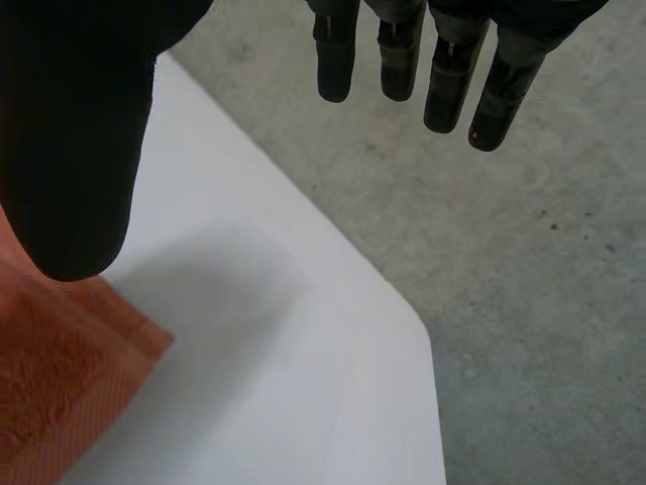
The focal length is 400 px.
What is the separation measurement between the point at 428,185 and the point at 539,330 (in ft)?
0.846

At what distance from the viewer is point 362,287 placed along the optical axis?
484 mm

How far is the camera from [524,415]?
596 millimetres

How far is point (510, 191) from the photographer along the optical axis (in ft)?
1.624

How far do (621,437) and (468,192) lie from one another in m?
0.434

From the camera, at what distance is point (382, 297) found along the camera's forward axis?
0.509 metres

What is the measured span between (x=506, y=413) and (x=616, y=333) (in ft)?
0.633

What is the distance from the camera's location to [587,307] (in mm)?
523

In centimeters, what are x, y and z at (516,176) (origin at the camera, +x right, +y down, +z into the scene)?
(24.3, -7.7, 48.8)

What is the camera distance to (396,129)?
49.7 centimetres

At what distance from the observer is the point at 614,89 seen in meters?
0.438

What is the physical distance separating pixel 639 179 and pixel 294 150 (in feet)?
1.370

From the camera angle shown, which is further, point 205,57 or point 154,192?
point 205,57

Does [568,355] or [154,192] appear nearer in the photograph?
[154,192]

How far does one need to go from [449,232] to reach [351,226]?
0.130 m

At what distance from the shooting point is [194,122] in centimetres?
43.3

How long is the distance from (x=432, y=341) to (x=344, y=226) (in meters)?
0.214

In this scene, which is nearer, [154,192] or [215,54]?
[154,192]

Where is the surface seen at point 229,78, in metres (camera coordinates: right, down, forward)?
(-0.117, -0.209, 0.516)

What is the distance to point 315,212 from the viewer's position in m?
0.530

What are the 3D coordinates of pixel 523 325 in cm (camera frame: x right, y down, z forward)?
(28.3, 12.0, 54.8)
